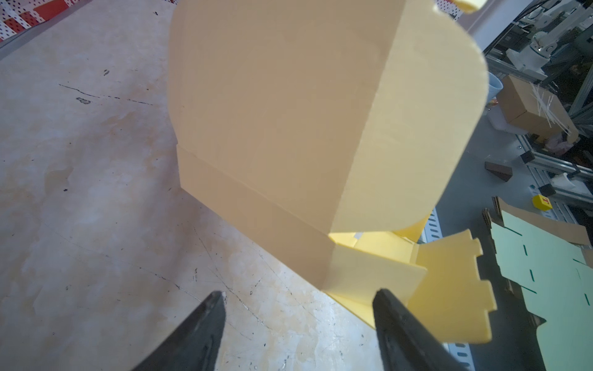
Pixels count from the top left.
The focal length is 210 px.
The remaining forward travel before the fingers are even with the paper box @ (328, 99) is 1.7 centimeters.
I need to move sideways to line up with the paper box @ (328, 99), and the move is 1.0 centimeters to the right.
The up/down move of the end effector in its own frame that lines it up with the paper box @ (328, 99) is 7.9 centimeters up.
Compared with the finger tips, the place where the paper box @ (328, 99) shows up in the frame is higher.
